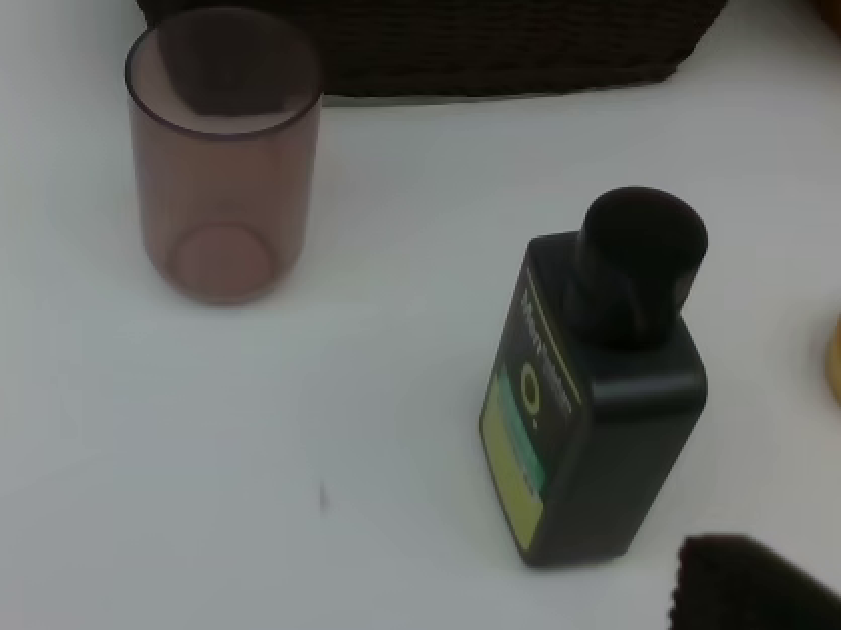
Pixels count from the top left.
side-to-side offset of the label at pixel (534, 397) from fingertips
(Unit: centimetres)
right by 8.4
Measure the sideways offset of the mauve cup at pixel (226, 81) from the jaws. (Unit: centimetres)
left by 1.0
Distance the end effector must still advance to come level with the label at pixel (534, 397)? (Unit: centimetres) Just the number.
22.7
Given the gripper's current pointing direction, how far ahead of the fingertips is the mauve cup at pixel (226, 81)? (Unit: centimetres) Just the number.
32.9
